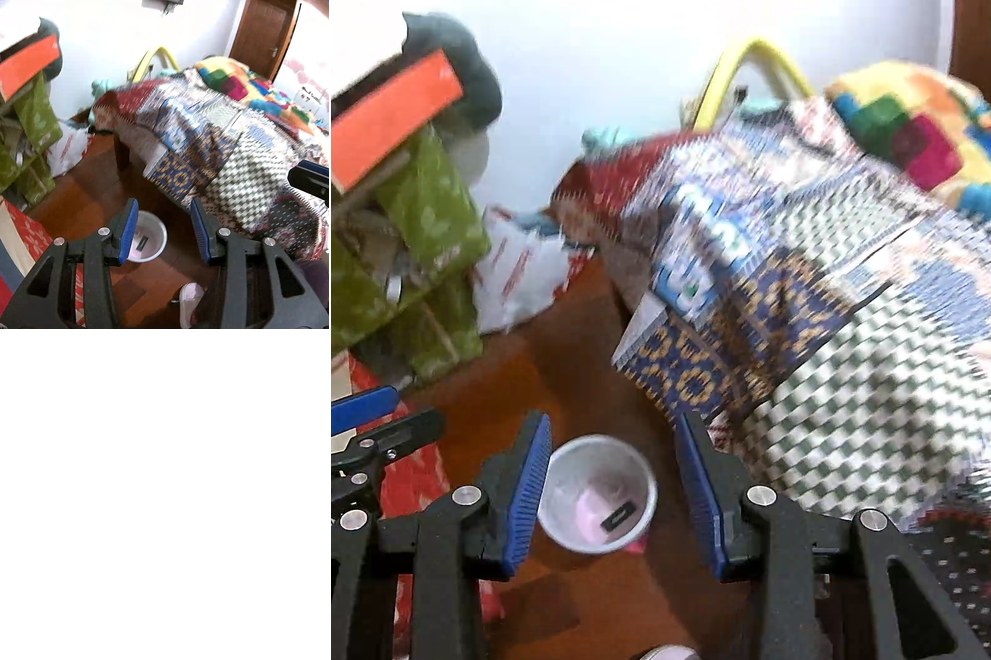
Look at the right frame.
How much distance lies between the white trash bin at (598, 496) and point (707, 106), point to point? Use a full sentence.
Point (707, 106) lies at a distance from the white trash bin at (598, 496) of about 117.0 cm.
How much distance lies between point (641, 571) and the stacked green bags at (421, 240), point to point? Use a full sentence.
The stacked green bags at (421, 240) lies at a distance from point (641, 571) of about 71.7 cm.
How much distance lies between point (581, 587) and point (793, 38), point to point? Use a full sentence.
Point (793, 38) lies at a distance from point (581, 587) of about 184.9 cm.
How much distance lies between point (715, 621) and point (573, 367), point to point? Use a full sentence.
Point (573, 367) lies at a distance from point (715, 621) of about 63.7 cm.
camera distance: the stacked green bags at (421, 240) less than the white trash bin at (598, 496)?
yes
